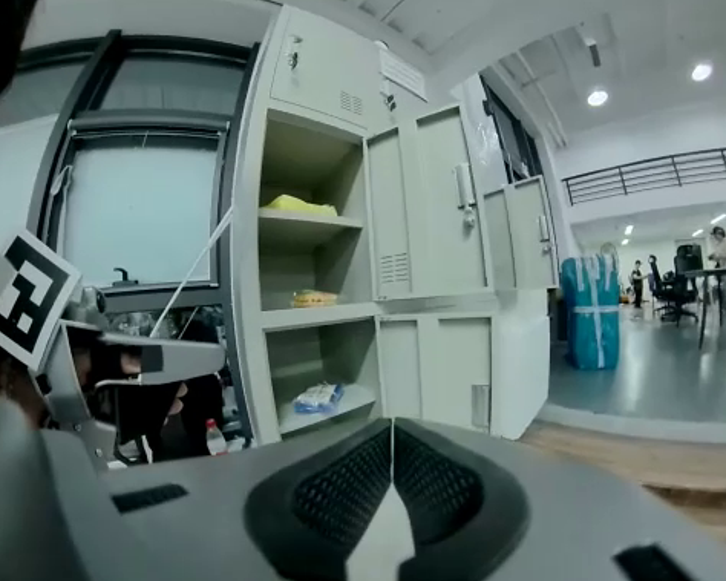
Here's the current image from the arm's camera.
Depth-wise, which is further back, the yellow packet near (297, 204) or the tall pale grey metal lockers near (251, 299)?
the yellow packet
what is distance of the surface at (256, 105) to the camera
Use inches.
Maybe 15.6 in.
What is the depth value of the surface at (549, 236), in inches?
Depth: 25.6 in.
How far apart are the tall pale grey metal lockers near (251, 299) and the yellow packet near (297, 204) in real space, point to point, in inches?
I get 9.9 in.
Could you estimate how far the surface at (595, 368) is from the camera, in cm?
I'd estimate 118.2 cm.
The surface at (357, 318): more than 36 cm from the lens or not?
yes
